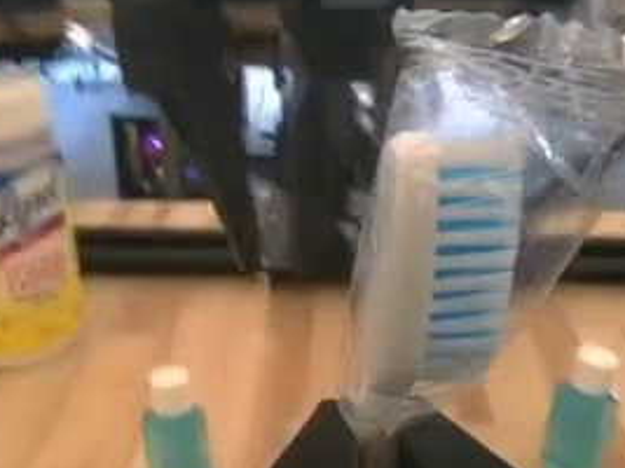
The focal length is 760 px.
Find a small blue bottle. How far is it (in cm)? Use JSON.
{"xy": [586, 401], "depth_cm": 44.6}
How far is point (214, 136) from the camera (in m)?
0.208
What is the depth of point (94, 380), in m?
0.581
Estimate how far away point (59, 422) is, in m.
0.533
